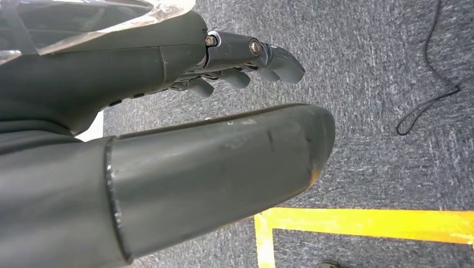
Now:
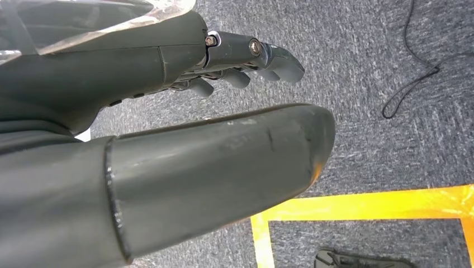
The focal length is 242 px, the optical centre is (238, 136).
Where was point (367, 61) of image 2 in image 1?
[384, 74]
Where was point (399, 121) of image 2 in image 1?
[414, 138]
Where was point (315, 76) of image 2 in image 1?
[329, 86]
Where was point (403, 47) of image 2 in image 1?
[422, 63]
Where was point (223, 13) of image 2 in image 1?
[240, 16]
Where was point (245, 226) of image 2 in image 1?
[249, 232]
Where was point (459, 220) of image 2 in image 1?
[471, 246]
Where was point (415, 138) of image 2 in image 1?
[429, 157]
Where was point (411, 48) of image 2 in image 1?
[431, 64]
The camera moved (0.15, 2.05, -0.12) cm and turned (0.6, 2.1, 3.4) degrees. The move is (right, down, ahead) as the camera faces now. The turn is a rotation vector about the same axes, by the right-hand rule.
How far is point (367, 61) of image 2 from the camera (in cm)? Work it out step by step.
Same point in image 1: (384, 74)
Lens distortion: small
Corrected for the turn = (384, 74) rotated by (-0.6, -2.1, -3.4) degrees = (368, 70)
Shift in y = 70 - 61 = 9 px, too small to triangulate
Estimated depth ≈ 52.6 cm
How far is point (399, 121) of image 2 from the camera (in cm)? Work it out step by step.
Same point in image 1: (414, 138)
Lens distortion: small
Corrected for the turn = (414, 138) rotated by (-0.6, -2.1, -3.4) degrees = (401, 131)
Shift in y = 131 - 121 = 10 px
Pixels from centre = 131 - 136 = -5 px
Depth = (focal length × move down - pixels from centre × move ahead) / shift = (242 × 2.05 - (-5) × (-0.12)) / 10 = (496.1 - 0.6) / 10 = 495.5 / 10 = 49.5 cm
